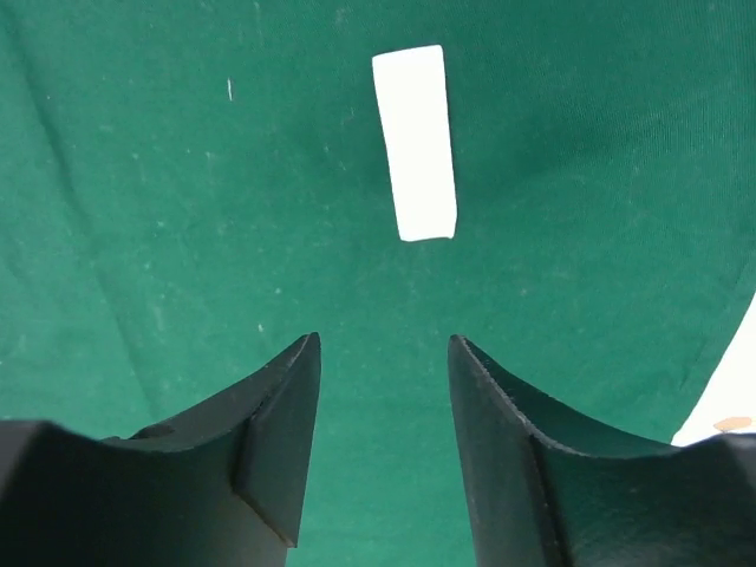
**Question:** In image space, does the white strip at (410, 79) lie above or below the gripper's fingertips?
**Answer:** above

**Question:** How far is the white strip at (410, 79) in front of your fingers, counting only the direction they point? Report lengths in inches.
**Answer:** 3.1in

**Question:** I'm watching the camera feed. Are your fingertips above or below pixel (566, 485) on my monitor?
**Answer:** above

